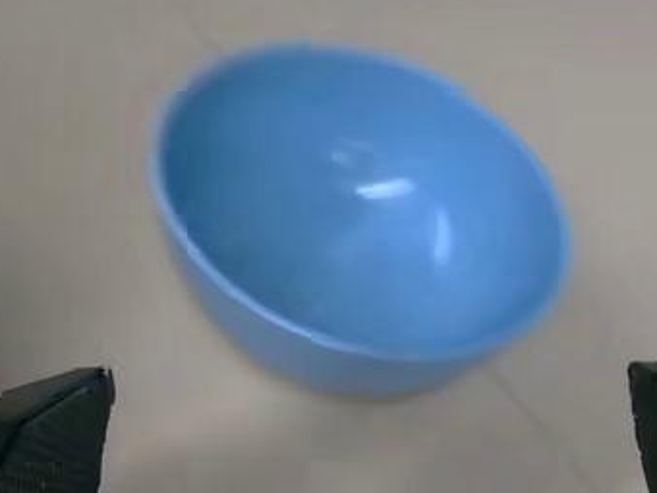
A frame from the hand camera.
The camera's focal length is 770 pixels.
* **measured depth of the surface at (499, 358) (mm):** 292
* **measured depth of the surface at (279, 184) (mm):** 285
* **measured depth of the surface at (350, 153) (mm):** 302
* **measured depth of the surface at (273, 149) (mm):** 283
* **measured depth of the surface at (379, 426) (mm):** 254
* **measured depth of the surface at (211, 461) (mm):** 225
